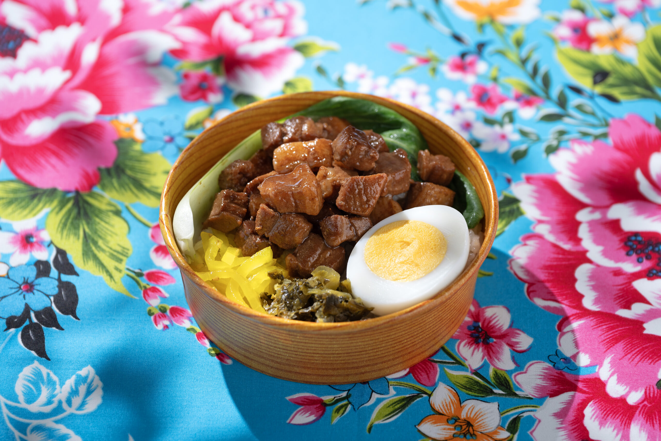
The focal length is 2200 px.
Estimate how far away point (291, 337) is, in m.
0.895
